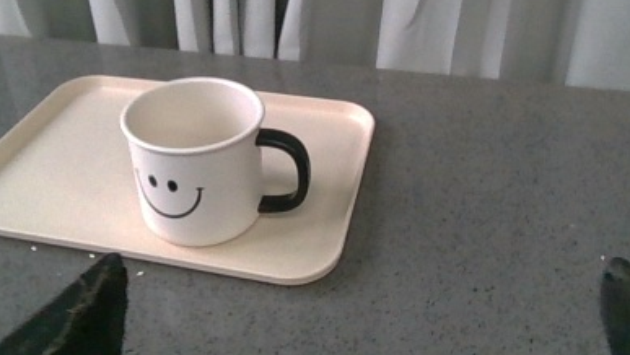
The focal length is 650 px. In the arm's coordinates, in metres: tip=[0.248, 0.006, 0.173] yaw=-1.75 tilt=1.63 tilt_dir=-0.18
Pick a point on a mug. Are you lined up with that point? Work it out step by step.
Mug: pixel (194, 162)
Going straight down, the gripper lands: below the picture
Offset right in the picture ≈ -0.081 m
Offset up in the picture ≈ 0.261 m
Picture right, in the arm's axes = (cos(yaw), sin(yaw)) = (cos(-1.75), sin(-1.75)) = (-0.178, -0.984)
Picture up, in the arm's axes = (-sin(yaw), cos(yaw)) = (0.984, -0.178)
Move = offset right * picture right + offset up * picture up = -0.081 * (-0.178, -0.984) + 0.261 * (0.984, -0.178) = (0.271, 0.033) m
New position = tip + move = (0.248, 0.006) + (0.271, 0.033) = (0.519, 0.039) m
Distance to move = sqrt(0.271^2 + 0.033^2) = 0.273 m
Lined up (within 0.02 m)? 0.273 >= 0.02, so no
